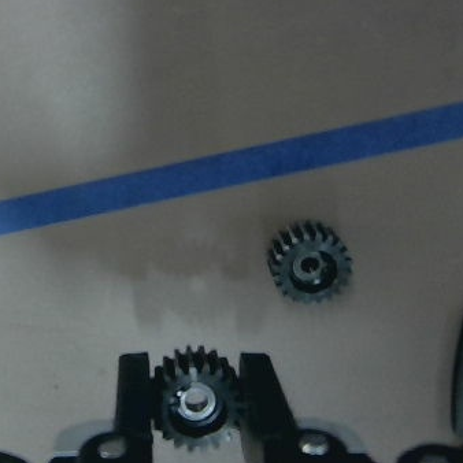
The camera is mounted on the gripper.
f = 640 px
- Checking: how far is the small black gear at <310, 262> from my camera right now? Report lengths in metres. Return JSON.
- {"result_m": 0.18}
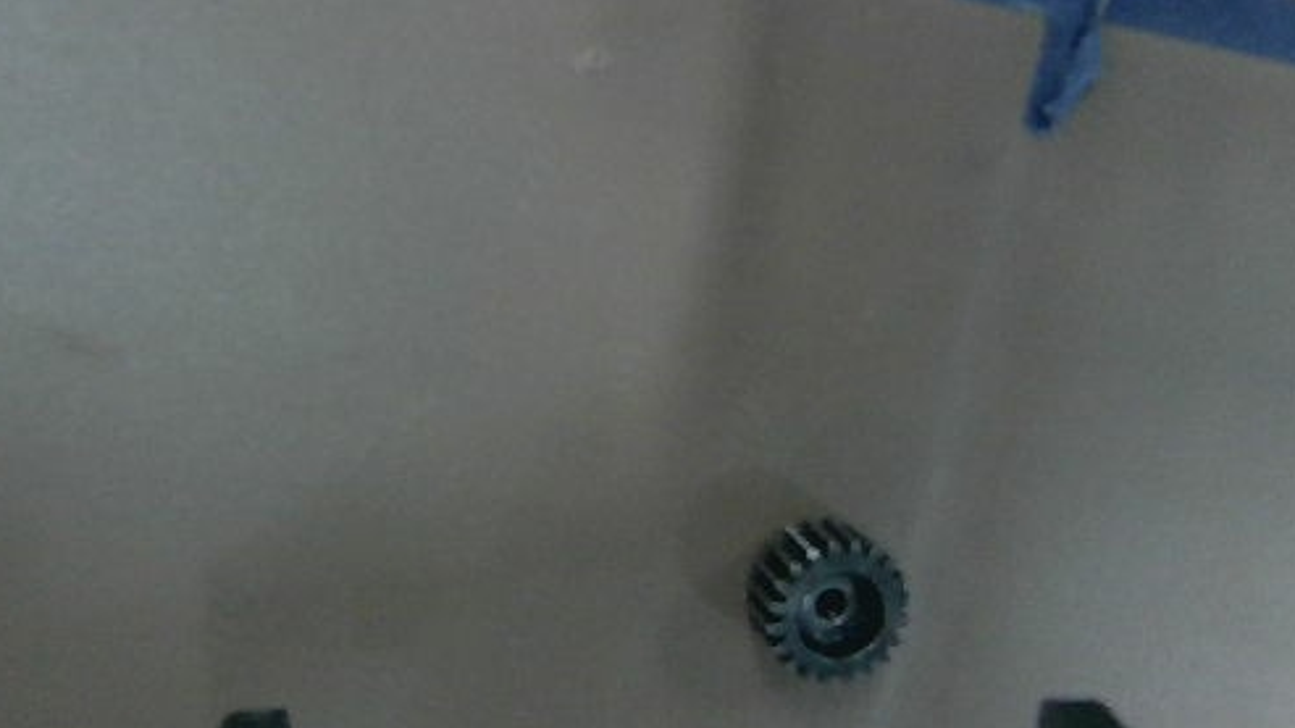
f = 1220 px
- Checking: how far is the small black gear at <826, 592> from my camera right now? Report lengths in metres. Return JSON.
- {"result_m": 0.18}
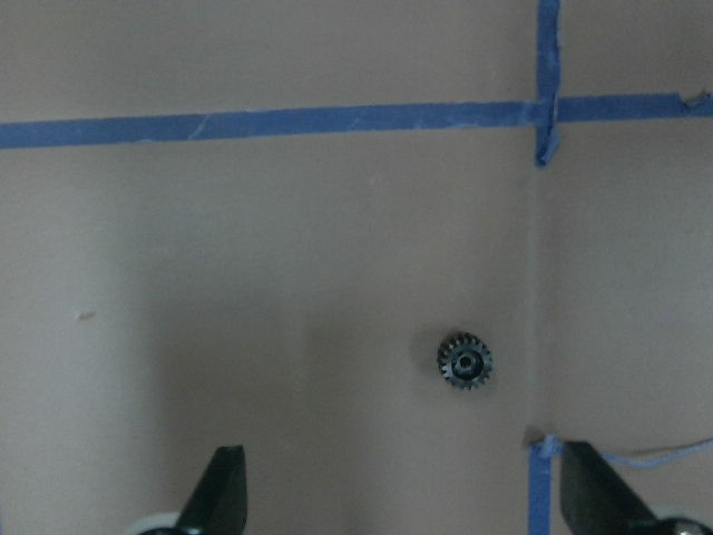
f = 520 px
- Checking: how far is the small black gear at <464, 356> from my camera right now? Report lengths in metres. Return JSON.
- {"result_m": 0.21}
